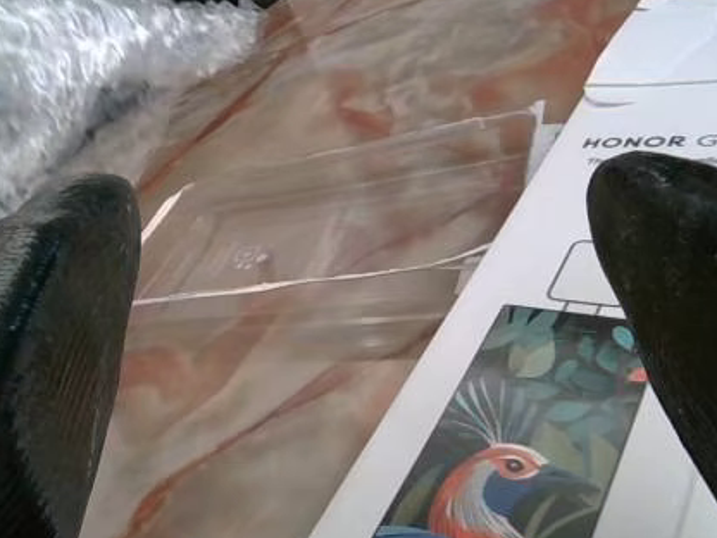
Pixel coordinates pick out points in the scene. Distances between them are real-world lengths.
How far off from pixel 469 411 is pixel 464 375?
10mm

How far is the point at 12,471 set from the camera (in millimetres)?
57

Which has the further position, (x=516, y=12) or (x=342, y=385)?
(x=516, y=12)

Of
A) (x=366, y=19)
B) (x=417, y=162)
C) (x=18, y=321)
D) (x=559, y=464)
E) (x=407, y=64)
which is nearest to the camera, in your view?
(x=18, y=321)

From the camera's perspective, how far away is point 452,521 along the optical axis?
129 mm

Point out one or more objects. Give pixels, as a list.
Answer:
- clear plastic tray [340,223]

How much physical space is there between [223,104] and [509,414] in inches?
14.86

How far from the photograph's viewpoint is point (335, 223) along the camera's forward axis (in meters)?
0.27

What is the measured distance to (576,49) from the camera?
33.1 centimetres

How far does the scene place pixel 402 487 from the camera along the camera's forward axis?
0.458ft

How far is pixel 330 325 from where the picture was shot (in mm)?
225

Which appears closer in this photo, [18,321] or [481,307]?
[18,321]

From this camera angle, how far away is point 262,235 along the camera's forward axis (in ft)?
0.94

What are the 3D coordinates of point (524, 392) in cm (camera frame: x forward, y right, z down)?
(14.5, 3.3, 2.5)

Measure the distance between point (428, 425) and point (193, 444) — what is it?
0.09 meters

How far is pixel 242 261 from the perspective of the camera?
10.84 inches

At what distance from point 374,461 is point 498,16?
332 mm

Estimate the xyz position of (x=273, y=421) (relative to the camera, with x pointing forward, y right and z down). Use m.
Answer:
(0.202, -0.025, 0.044)
